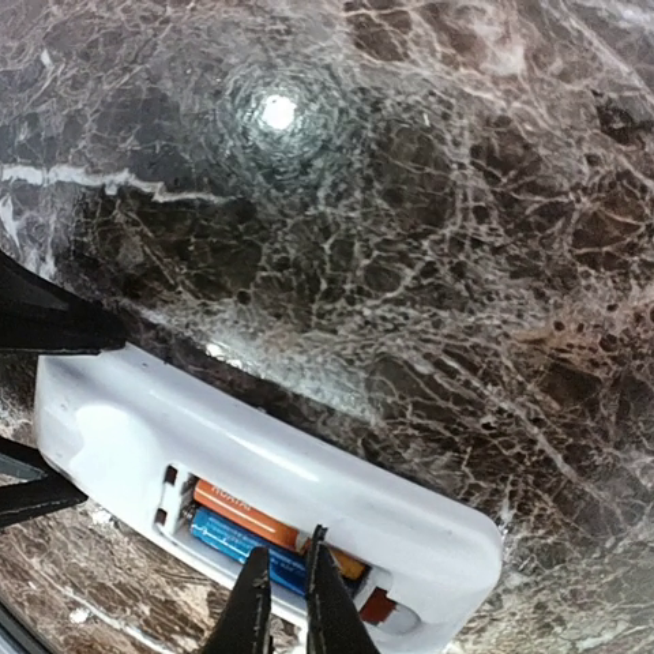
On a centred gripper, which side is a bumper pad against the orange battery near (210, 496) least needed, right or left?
Right.
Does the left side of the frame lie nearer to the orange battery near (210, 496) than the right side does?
Yes.
